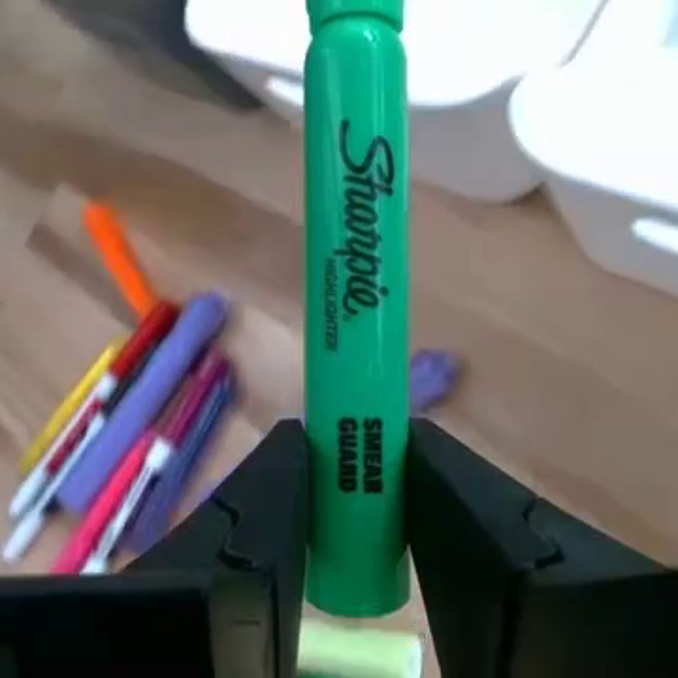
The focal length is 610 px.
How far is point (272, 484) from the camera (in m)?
0.079
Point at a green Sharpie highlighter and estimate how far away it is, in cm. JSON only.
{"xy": [358, 283], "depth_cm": 9.8}
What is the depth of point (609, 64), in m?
0.193
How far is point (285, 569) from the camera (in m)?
0.069
